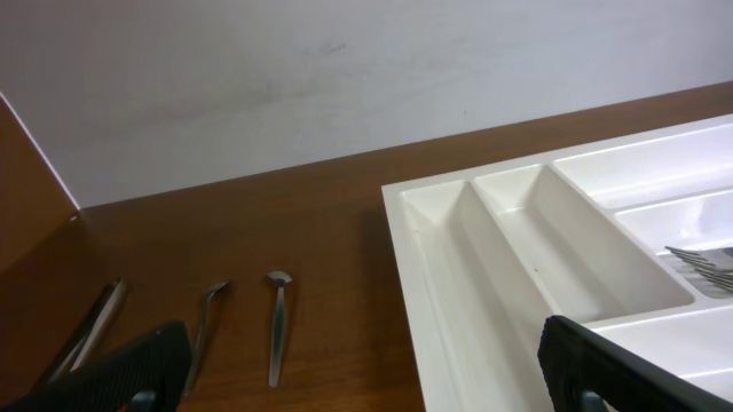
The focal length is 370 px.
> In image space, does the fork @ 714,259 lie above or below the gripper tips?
Above
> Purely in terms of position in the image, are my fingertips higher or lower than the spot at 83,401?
Higher
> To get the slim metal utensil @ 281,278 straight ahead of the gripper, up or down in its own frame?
Down
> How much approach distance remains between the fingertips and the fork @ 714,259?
Around 182 millimetres
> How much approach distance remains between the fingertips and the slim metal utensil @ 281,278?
Around 244 millimetres
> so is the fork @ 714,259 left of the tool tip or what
No
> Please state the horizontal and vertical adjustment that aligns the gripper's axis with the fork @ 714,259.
Right: 284 millimetres; down: 99 millimetres
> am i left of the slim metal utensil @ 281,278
No
